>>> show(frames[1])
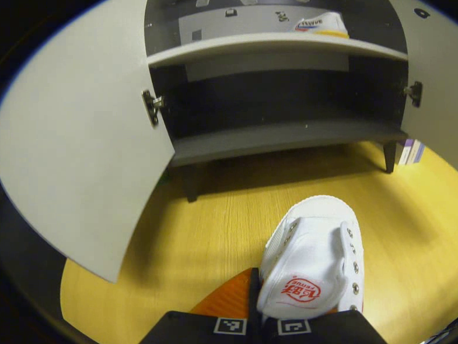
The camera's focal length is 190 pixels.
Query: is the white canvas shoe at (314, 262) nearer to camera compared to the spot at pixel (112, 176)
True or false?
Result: True
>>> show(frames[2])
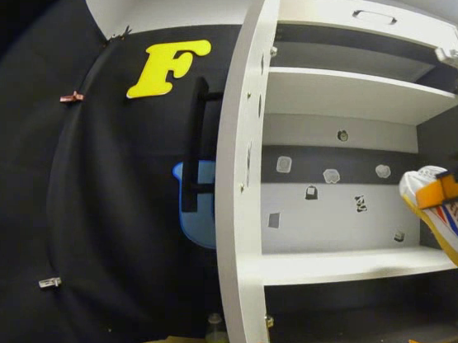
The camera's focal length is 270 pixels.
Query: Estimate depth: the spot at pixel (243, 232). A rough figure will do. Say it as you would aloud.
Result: Nine inches
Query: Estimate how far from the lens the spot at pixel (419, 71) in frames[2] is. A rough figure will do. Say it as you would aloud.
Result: Twenty-four inches
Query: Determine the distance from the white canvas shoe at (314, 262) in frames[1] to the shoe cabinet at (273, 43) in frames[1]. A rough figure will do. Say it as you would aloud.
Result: Twelve inches
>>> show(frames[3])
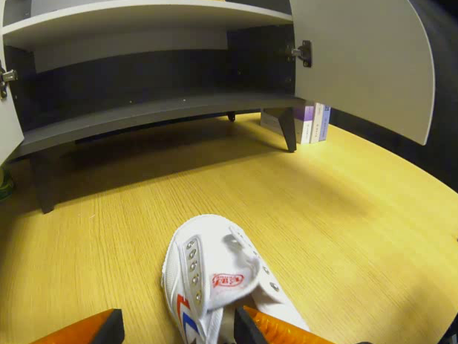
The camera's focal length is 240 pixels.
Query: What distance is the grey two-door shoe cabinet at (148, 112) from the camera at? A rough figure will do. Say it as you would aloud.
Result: Eleven inches
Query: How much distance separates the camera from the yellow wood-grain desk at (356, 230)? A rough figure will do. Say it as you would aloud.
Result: Eleven inches
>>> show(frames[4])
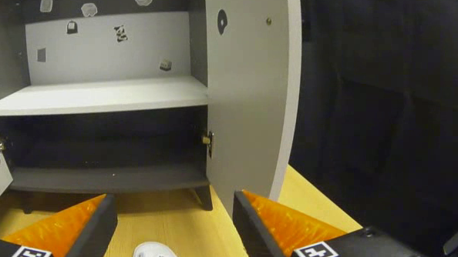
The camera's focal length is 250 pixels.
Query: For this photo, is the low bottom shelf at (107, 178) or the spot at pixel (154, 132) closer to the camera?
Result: The low bottom shelf at (107, 178)
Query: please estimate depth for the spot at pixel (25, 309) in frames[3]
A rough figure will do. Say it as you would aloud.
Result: Five inches
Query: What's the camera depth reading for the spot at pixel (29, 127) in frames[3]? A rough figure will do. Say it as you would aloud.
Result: Eleven inches
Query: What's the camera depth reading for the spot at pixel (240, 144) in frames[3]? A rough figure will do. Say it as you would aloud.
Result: Twenty inches
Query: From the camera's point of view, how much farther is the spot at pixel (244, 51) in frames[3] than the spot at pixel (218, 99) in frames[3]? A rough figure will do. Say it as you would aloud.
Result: Six inches
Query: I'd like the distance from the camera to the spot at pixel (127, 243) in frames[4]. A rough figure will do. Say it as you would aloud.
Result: Eighteen inches
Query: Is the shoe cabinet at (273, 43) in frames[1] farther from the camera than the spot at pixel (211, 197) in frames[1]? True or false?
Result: False
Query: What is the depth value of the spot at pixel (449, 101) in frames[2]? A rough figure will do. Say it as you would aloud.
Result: Nineteen inches
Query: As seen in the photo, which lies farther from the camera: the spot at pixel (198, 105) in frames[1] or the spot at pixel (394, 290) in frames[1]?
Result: The spot at pixel (198, 105) in frames[1]
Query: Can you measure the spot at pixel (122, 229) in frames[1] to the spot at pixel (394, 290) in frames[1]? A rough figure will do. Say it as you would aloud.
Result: Fourteen inches
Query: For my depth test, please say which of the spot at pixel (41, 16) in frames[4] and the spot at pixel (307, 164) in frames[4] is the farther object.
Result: The spot at pixel (307, 164) in frames[4]
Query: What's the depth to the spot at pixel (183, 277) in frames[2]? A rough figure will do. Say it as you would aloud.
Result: Thirty inches
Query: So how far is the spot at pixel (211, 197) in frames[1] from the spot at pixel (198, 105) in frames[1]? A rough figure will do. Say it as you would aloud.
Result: Twelve inches
